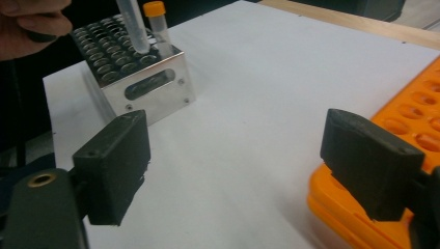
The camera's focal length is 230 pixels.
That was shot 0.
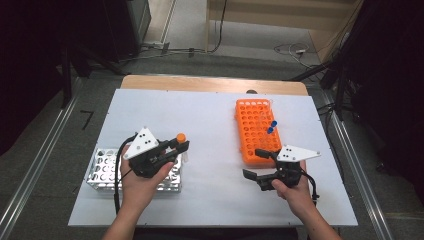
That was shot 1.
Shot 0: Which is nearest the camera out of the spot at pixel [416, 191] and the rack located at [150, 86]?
Between the spot at pixel [416, 191] and the rack located at [150, 86], the one that comes first in depth is the spot at pixel [416, 191].
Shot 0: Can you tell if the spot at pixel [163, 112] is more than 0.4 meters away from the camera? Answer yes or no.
No
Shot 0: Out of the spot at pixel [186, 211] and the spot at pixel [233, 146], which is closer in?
Comparing the spot at pixel [186, 211] and the spot at pixel [233, 146], the smaller distance from the camera belongs to the spot at pixel [186, 211].
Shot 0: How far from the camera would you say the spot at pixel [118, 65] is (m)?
From where the picture was taken, the spot at pixel [118, 65] is about 0.266 meters away.
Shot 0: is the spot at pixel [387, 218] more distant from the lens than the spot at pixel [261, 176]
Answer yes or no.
No
